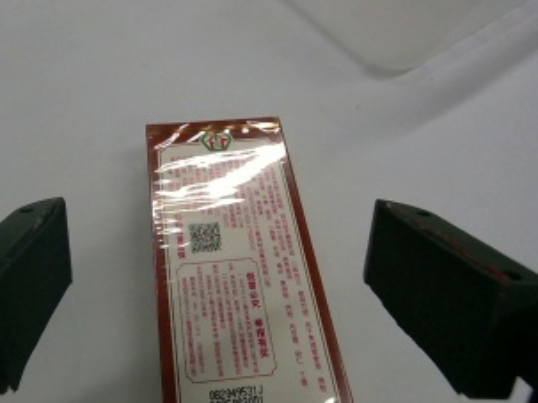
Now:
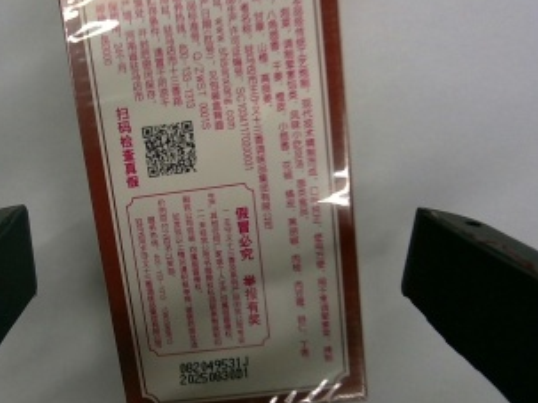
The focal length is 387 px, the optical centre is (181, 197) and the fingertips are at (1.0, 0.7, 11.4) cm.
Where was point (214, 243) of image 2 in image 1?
[233, 295]
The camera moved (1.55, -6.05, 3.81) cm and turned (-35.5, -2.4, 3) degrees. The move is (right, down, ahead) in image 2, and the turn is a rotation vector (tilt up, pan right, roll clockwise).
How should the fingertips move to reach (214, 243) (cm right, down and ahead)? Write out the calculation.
Same point in image 1: (233, 295)
Lens distortion: small
With the camera's turn undone = (233, 295) rotated by (35.5, 2.4, -3) degrees = (251, 42)
Parallax in y = 42 − 243 = -201 px
Pixels from centre = 42 − 197 = -155 px
Depth = (focal length × move down − pixels from centre × move ahead) ÷ parallax = (387 × (-6.05) − (-155) × 3.81) ÷ (-201) = (-2341.35 − (-590.55)) ÷ (-201) = -1750.8 ÷ (-201) = 8.7 cm
Right of the camera = (x − centre x) × depth ÷ focal length = (214 − 181) × 8.7 ÷ 387 = 0.7 cm
Down from the camera = (y − centre y) × depth ÷ focal length = (243 − 197) × 8.7 ÷ 387 = 1.0 cm
Offset = (right, down, depth) − fingertips = (0.7, 1.0, 8.7) − (1.0, 0.7, 11.4) = (-0.3, 0.3, -2.7) cm
Would closing now pinch that exact spot? maybe
